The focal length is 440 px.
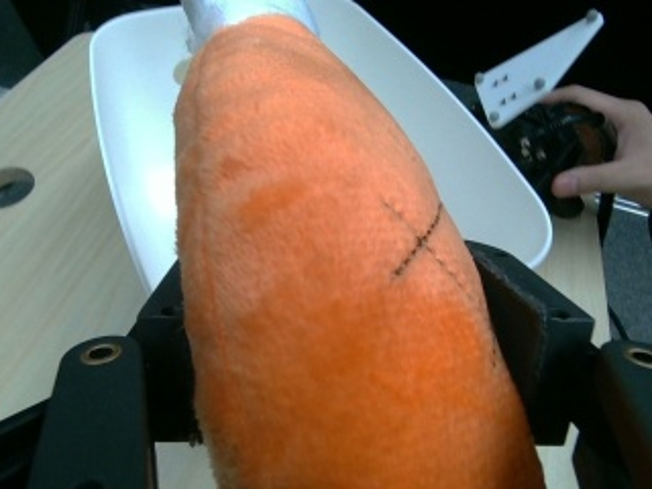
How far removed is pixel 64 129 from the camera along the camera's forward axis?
1.364 feet

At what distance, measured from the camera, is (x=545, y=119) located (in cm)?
32.5

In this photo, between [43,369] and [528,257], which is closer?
[528,257]

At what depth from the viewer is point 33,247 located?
338 millimetres

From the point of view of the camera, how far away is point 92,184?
1.250 ft

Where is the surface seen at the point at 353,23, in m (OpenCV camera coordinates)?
(0.019, -0.157, 0.315)

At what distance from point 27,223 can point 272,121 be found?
0.367 metres

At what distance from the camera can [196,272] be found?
0.065m

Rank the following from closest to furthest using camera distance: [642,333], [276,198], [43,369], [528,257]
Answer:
1. [276,198]
2. [528,257]
3. [43,369]
4. [642,333]

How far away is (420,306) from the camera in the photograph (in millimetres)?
62

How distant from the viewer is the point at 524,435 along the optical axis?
0.224ft

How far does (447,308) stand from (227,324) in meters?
0.031

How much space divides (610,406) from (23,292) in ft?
1.198

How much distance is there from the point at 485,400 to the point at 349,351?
2.2 centimetres

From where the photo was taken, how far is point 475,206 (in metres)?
0.252

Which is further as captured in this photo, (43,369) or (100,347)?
(43,369)

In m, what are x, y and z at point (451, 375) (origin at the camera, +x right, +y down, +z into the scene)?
(0.017, 0.018, 0.062)
